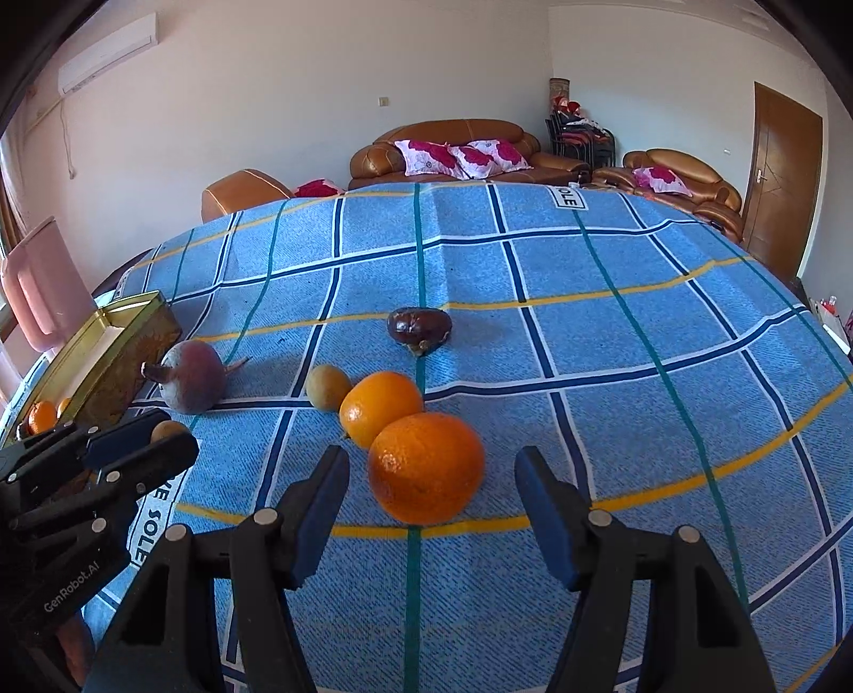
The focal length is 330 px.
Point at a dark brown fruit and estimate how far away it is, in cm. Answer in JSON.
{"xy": [420, 328], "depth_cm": 18.7}
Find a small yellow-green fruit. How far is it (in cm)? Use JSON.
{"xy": [328, 387], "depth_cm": 16.9}
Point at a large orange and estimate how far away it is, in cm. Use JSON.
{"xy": [427, 467], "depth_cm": 10.7}
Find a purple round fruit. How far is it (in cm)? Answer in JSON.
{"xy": [192, 376], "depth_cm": 16.0}
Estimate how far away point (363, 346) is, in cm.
21.3
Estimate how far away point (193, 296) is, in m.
0.30
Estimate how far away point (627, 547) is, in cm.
5.9
